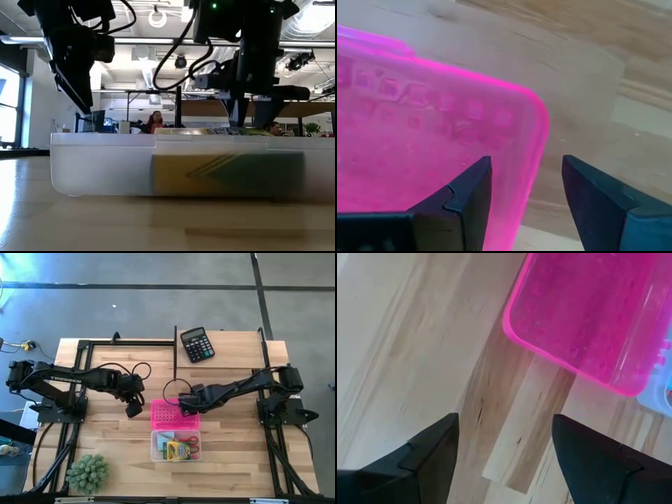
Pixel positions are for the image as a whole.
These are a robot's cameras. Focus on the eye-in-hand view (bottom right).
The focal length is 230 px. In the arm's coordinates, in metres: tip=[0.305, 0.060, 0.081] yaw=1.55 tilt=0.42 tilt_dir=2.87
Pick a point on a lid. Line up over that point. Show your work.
Lid: at (603, 318)
Spot straight below the gripper: (488, 413)
Gap right in the picture ≈ 0.111 m
Gap up in the picture ≈ 0.089 m
Picture right, in the arm's axes = (cos(yaw), sin(yaw)) = (cos(1.55), sin(1.55)) = (0.021, 1.000)
Picture up, in the arm's axes = (-sin(yaw), cos(yaw)) = (-1.000, 0.021)
Move = gap right × picture right + gap up × picture up = 0.111 × (0.021, 1.000) + 0.089 × (-1.000, 0.021) = (-0.087, 0.113) m
Target = tip + move = (0.305, 0.060) + (-0.087, 0.113) = (0.218, 0.173) m
Length of the move = √((-0.087)² + 0.113²) = 0.143 m
Lined up before moving (within 0.02 m)? 0.143 ≥ 0.02, so no
